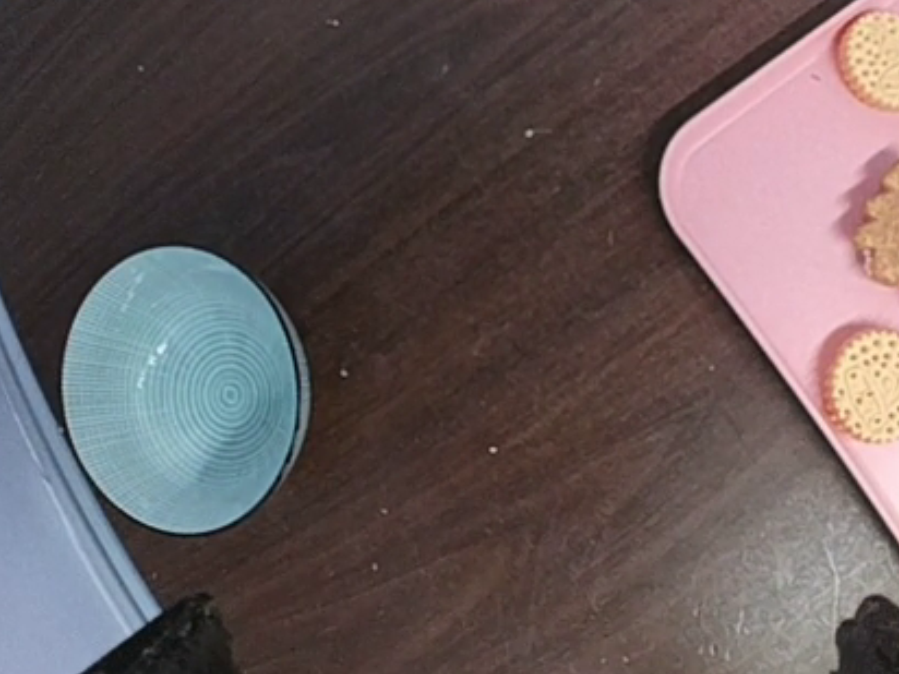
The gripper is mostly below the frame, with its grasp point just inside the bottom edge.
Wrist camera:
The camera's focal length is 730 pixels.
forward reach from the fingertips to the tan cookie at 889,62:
24 cm
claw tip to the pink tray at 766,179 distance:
25 cm
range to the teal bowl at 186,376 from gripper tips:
24 cm
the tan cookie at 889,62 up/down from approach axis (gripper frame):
up 5 cm
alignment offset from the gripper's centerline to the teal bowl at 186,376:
left 15 cm, down 7 cm
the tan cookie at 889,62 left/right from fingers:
right 16 cm
